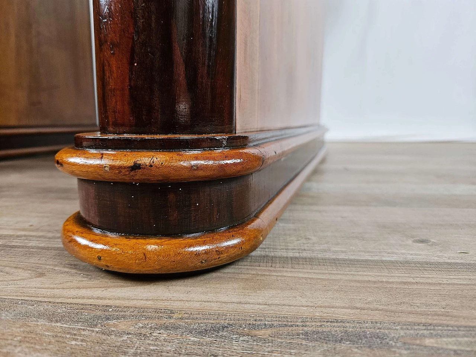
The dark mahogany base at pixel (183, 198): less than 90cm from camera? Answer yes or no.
yes
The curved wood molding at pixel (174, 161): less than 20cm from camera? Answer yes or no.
no
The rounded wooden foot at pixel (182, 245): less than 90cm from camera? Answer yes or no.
yes
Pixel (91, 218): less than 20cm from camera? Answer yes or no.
no
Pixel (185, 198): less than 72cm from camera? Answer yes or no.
yes
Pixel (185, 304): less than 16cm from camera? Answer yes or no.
no
